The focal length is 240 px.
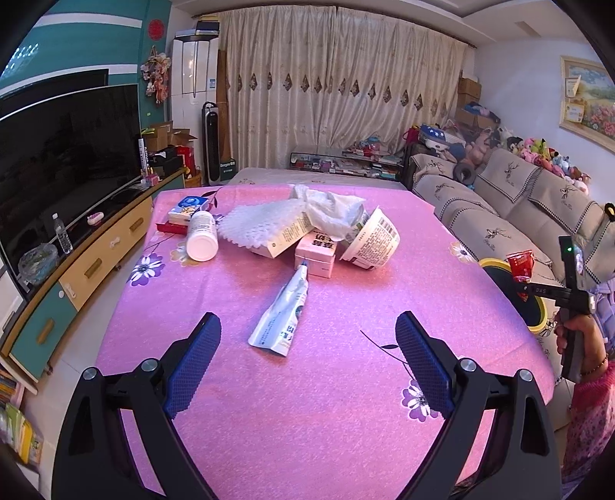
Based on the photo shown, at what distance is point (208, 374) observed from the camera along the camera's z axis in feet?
0.62

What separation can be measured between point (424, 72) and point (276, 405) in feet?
10.52

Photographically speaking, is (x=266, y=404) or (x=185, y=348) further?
(x=266, y=404)

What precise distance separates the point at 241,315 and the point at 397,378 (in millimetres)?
179

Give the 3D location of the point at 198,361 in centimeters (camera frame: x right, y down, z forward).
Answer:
(-4.4, 4.4, 8.3)

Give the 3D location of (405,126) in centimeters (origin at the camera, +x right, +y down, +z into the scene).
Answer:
(120.3, -153.6, 238.4)

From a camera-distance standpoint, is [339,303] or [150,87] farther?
[150,87]

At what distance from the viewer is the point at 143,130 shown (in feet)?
4.86

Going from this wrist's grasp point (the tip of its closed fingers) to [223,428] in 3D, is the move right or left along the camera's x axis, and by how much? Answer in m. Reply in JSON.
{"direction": "left", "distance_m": 0.068}

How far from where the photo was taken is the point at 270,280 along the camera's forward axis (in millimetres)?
301

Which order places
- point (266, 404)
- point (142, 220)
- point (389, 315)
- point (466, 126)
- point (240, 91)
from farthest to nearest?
point (240, 91) > point (466, 126) > point (142, 220) > point (389, 315) > point (266, 404)

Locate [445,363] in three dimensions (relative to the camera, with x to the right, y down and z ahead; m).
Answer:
(0.051, 0.039, 0.068)

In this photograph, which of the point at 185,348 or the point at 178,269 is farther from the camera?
the point at 178,269

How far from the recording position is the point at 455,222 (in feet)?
4.39

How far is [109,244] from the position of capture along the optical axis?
3.623 ft

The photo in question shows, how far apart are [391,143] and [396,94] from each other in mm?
640

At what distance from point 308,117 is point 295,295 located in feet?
9.27

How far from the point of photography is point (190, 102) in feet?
6.12

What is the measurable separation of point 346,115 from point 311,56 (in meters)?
0.85

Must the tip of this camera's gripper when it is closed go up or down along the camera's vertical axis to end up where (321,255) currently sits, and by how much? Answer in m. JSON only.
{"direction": "up", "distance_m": 0.033}

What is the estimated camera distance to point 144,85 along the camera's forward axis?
4.576 ft

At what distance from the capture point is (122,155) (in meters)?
1.32

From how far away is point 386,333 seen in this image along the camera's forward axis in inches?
9.62

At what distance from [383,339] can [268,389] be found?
0.13 metres

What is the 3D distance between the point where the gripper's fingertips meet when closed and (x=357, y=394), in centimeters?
11.9

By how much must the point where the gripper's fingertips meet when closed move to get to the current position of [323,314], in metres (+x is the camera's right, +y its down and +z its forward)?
(0.021, 0.034, 0.132)

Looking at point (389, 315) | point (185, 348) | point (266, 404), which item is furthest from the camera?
point (389, 315)
